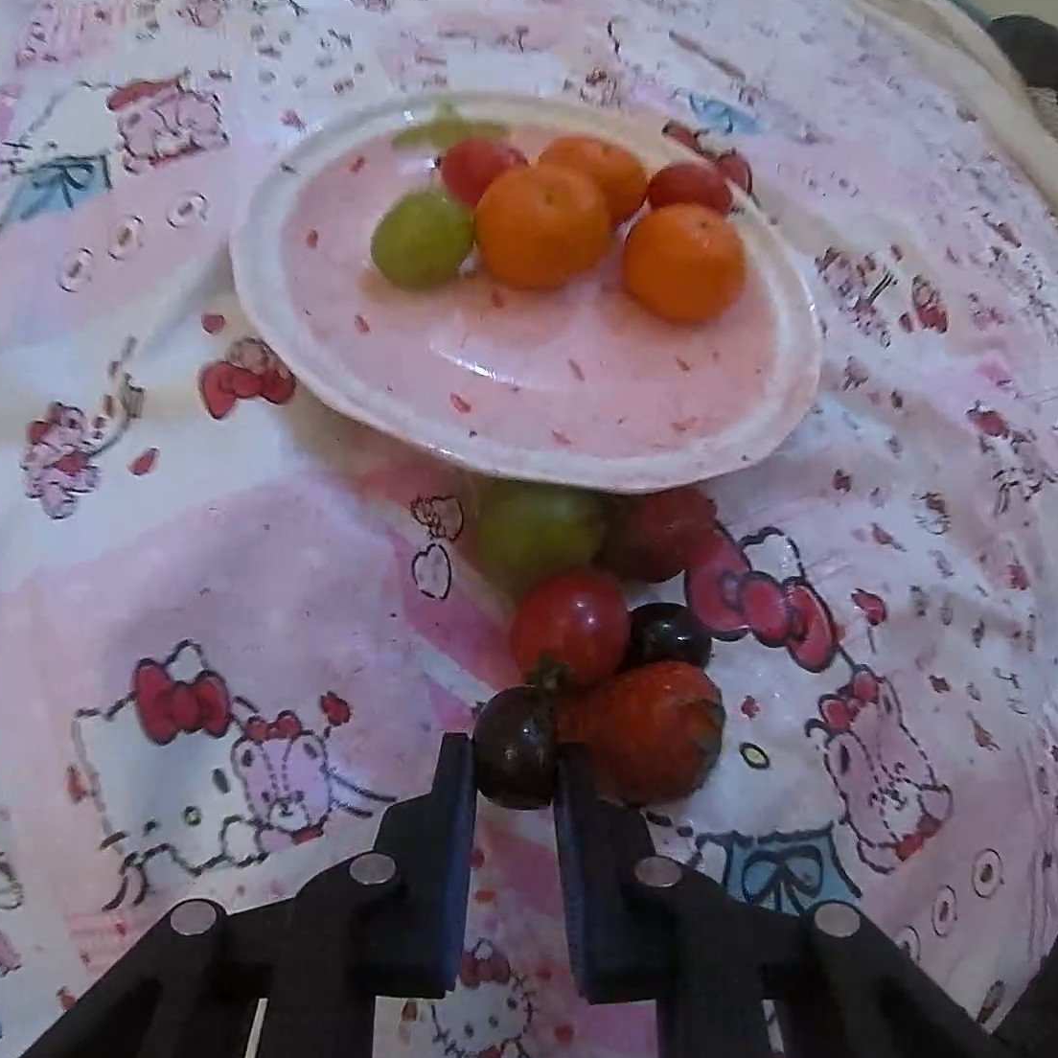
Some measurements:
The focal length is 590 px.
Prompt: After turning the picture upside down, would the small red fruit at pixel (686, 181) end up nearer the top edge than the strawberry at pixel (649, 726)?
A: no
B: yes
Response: A: no

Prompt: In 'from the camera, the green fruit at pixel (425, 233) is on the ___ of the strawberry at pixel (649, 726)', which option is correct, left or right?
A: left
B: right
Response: A: left

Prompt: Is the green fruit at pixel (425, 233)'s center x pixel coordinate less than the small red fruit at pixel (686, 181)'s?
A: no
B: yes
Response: B: yes

